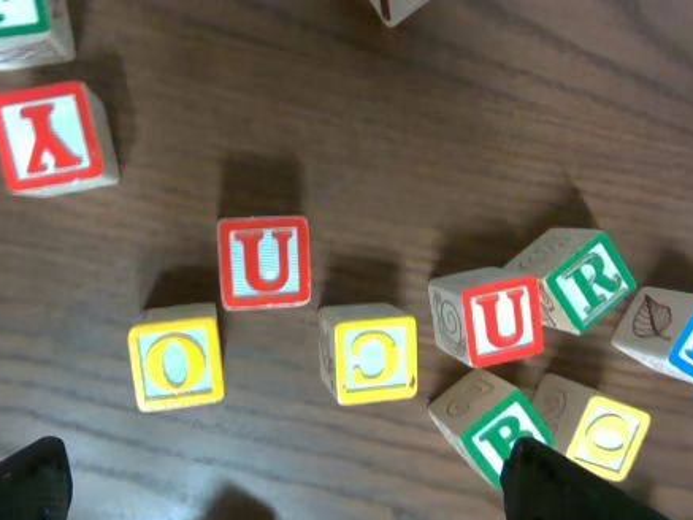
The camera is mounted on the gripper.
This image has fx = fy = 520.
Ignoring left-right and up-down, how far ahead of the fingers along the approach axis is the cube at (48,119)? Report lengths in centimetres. 9.5 centimetres more.
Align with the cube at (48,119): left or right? Easy: left.
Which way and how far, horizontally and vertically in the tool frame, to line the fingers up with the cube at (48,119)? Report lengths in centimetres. Move the gripper 7.2 centimetres to the left and 4.9 centimetres up.
